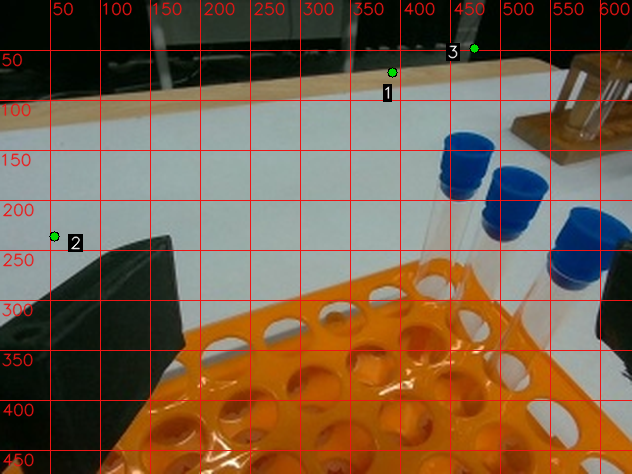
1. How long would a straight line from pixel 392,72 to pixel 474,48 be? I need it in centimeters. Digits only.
114.6
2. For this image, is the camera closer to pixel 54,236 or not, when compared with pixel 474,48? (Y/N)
Y
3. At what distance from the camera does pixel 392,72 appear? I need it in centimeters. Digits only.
56.3
